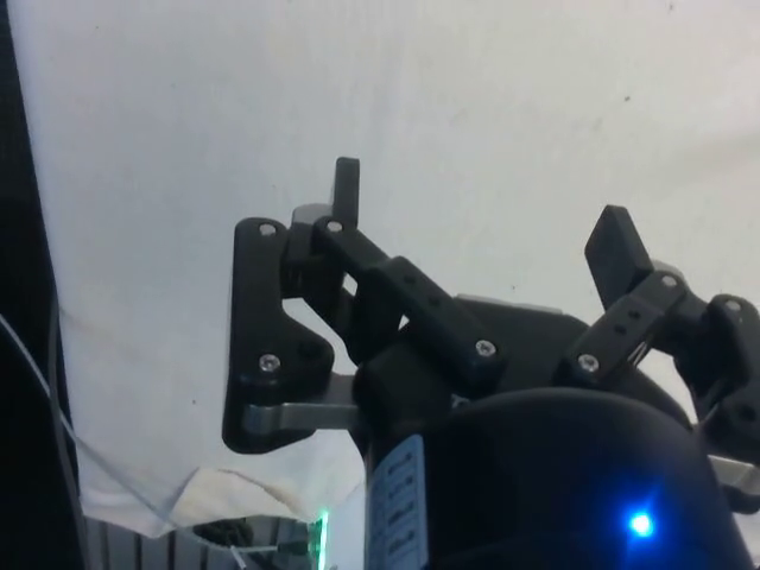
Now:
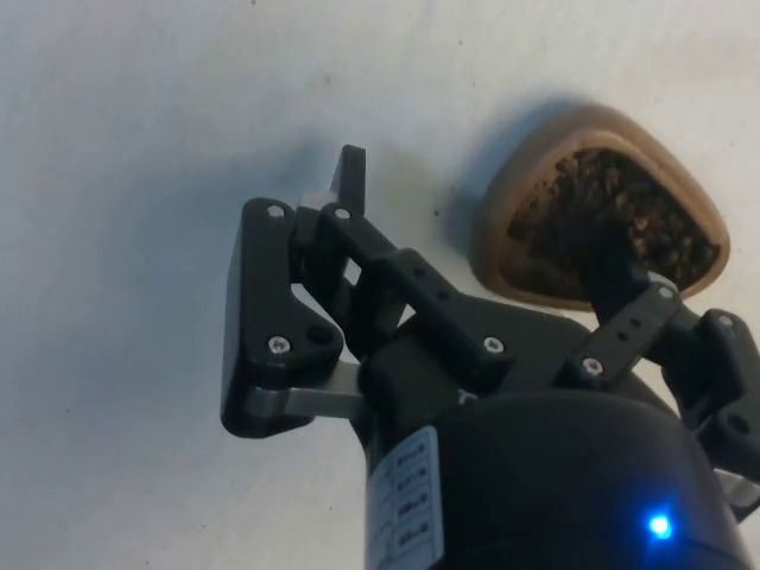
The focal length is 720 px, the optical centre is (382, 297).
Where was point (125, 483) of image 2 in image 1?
[218, 151]
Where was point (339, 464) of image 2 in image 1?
[361, 115]
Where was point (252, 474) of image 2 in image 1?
[302, 132]
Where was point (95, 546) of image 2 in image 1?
[205, 215]
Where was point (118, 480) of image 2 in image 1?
[213, 148]
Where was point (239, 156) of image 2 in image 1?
out of view
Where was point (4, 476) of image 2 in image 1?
[138, 153]
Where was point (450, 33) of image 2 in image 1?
out of view
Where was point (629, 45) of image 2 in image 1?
out of view
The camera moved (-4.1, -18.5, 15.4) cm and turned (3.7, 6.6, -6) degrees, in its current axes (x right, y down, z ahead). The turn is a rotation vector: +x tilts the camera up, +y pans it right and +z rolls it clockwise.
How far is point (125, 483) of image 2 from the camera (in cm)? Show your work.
Match in image 1: (218, 151)
Lens distortion: small
Corrected for the turn = (218, 151) rotated by (-3.7, -6.6, 6) degrees = (145, 174)
Shift in y = 174 - 483 = -309 px
Pixels from centre = 174 - 297 = -123 px
Depth = (focal length * move down - pixels from centre * move ahead) / shift = (720 * (-18.5) - (-123) * 15.4) / (-309) = (-13320 - (-1894.2)) / (-309) = -11425.8 / (-309) = 37.0 cm
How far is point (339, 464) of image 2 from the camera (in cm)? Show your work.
Match in image 1: (361, 115)
Lens distortion: small
Corrected for the turn = (361, 115) rotated by (-3.7, -6.6, 6) degrees = (295, 157)
Shift in y = 157 - 464 = -307 px
Pixels from centre = 157 - 297 = -140 px
Depth = (focal length * move down - pixels from centre * move ahead) / shift = (720 * (-18.5) - (-140) * 15.4) / (-307) = (-13320 - (-2156)) / (-307) = -11164 / (-307) = 36.4 cm
